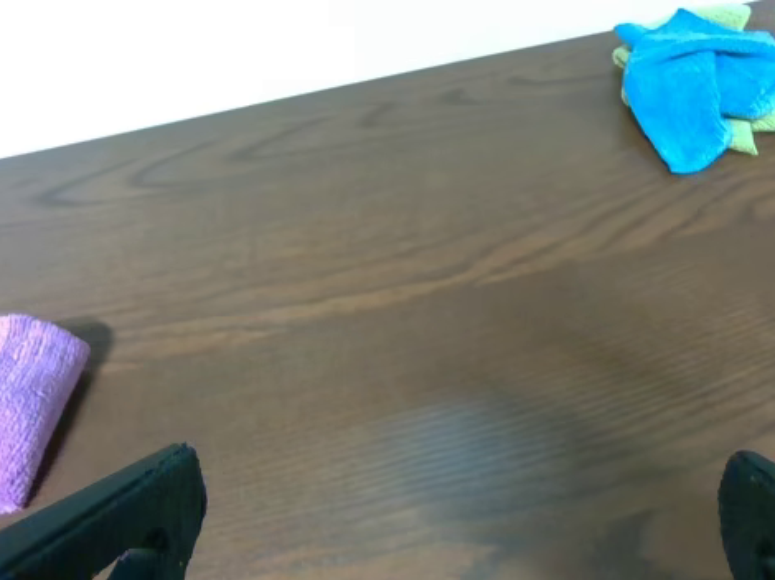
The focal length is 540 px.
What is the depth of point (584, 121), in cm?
51.8
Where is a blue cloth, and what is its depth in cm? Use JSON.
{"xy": [711, 71], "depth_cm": 45.8}
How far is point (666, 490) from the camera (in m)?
0.28
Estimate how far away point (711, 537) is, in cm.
26.6
